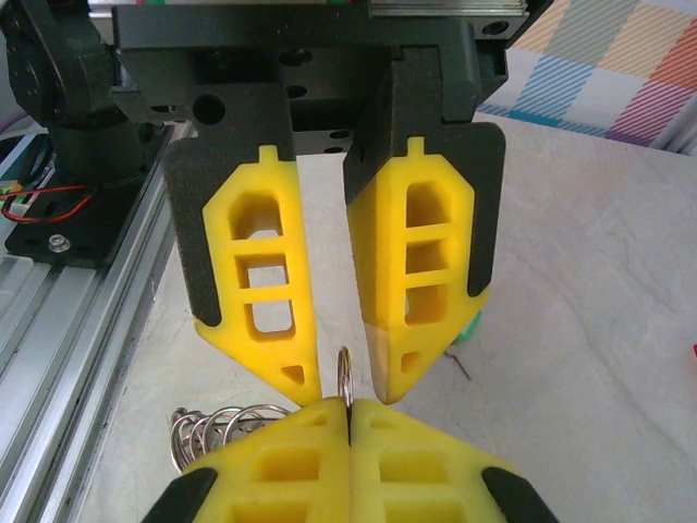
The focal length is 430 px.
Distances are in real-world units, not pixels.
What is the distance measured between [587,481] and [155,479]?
0.885ft

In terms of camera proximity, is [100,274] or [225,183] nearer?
[225,183]

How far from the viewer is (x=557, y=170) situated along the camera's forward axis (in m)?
0.543

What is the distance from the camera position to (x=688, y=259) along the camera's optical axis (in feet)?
1.553

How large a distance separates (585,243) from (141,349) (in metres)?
0.434

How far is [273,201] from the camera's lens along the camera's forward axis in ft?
0.297

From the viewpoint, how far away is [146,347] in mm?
276

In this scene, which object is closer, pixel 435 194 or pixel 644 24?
pixel 435 194

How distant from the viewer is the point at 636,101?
660mm

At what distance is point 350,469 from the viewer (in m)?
0.064

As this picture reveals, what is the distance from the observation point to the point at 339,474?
6.3cm

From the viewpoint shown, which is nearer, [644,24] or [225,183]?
[225,183]

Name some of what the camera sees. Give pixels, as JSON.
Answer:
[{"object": "keyring", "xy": [345, 376]}]

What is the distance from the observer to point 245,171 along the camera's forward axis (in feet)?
0.284

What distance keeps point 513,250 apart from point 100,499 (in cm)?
38.0

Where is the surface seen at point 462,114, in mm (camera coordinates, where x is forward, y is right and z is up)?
(91, 25, 32)

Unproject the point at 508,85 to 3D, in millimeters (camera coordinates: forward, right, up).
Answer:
(637, 246, 266)

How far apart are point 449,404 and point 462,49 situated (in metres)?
0.256
